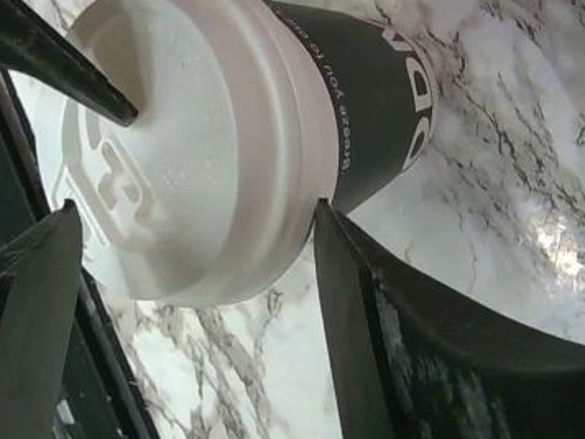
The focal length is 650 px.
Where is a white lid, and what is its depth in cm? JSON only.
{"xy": [194, 198], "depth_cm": 15.0}
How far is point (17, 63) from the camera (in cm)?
14.6
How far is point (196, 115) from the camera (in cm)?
14.7
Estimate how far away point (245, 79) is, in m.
0.142
